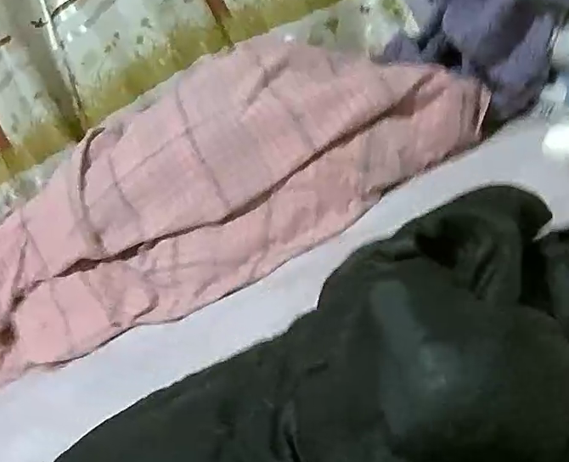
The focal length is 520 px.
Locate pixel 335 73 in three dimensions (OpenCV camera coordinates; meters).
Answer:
(0.058, -0.206, 0.653)

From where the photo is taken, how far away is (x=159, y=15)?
44.59 inches

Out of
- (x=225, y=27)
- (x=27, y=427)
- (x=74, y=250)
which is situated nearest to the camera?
(x=27, y=427)

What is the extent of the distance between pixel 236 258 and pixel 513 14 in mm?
438

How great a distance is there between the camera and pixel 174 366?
465mm

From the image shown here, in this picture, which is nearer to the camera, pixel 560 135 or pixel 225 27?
pixel 560 135

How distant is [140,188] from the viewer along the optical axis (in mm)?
623

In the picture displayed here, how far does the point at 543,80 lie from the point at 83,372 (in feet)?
2.24

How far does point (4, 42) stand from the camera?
1.14 metres

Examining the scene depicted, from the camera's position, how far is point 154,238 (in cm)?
61.8

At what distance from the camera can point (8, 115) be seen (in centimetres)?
121.5

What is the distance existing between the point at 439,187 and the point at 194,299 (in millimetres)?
293

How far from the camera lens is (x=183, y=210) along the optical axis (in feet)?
1.99

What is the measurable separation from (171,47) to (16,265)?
2.068 ft

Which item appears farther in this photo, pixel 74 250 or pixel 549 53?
pixel 74 250

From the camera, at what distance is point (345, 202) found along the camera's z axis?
58.2 centimetres

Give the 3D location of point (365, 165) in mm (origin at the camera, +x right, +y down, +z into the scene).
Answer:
(89, -76, 588)
